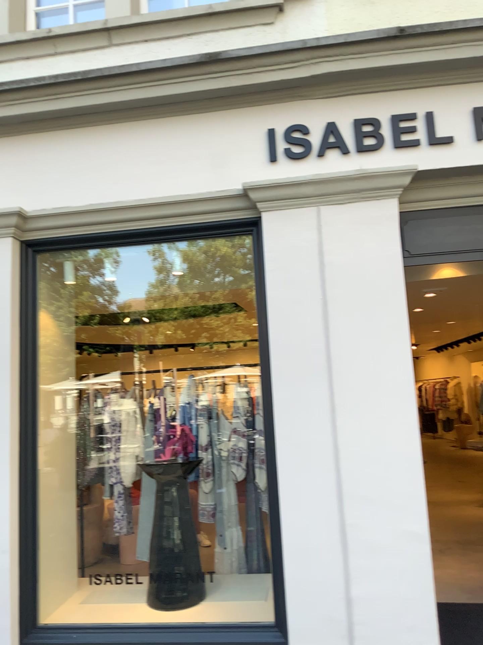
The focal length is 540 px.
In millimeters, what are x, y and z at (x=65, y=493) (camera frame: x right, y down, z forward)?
(-1134, 1107, 3430)

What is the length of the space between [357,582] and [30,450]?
71.5 inches

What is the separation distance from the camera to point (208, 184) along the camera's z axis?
2.90 m

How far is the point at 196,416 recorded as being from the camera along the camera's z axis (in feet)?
12.6

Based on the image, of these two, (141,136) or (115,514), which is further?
(115,514)

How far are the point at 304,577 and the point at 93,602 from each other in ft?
4.53

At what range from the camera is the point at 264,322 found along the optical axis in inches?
112

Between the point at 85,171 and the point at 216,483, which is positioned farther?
the point at 216,483

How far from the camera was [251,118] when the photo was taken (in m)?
2.92

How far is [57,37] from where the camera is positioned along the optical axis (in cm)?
318

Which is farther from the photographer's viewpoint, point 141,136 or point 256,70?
point 141,136

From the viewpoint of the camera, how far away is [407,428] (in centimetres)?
262

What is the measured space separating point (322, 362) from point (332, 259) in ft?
1.76

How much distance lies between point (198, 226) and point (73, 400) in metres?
1.61

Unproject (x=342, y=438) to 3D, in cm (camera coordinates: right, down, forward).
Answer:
(49, 58, 264)

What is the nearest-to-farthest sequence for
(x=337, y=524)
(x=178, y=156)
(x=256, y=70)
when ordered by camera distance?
(x=337, y=524), (x=256, y=70), (x=178, y=156)

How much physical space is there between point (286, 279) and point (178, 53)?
140cm

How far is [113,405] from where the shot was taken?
12.8ft

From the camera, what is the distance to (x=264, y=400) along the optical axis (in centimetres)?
281

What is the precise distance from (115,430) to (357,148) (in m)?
2.52

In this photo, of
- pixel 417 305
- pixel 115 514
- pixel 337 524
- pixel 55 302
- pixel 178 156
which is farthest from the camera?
pixel 417 305

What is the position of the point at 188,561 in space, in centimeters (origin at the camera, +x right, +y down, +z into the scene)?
(-31, 139, 310)

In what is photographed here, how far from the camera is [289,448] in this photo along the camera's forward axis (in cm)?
267
